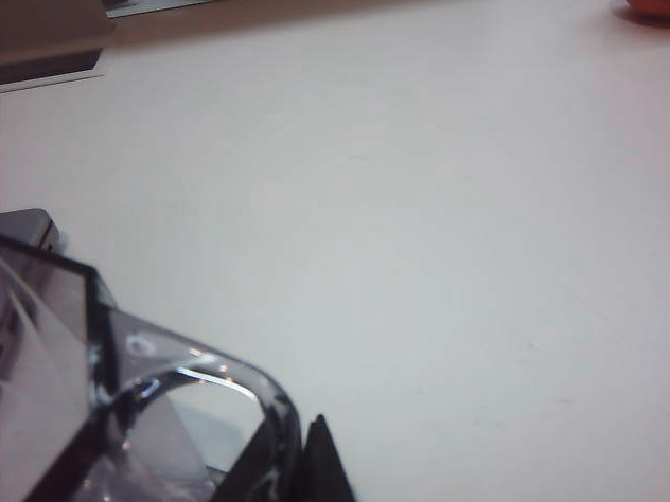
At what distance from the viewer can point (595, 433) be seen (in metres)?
0.16

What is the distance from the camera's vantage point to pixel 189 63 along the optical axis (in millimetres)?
418

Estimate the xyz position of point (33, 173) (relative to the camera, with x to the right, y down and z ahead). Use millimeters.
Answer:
(-197, -51, 319)

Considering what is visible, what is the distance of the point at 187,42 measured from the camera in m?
0.45

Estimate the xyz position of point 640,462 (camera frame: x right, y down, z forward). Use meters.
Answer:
(0.099, 0.068, 0.155)

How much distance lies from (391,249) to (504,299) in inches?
2.25

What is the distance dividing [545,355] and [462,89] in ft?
0.70

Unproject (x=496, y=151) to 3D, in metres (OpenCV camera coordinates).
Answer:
(0.094, -0.058, 0.281)

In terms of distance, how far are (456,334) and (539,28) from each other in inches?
12.35

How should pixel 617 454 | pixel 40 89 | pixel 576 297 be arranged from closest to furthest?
pixel 617 454, pixel 576 297, pixel 40 89

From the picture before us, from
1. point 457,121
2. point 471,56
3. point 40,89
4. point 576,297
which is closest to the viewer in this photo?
point 576,297

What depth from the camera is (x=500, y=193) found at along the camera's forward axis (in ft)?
0.83

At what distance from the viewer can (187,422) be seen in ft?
0.60

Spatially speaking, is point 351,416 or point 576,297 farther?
point 576,297

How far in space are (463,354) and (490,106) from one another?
193 millimetres

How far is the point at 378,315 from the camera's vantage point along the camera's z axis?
0.21 meters

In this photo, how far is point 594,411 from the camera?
0.553ft

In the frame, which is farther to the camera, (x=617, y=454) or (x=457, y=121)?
(x=457, y=121)

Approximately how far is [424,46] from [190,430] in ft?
1.11

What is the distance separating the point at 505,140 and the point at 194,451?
234mm

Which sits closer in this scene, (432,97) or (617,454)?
(617,454)

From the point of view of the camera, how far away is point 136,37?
0.47 meters

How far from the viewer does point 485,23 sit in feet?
1.35
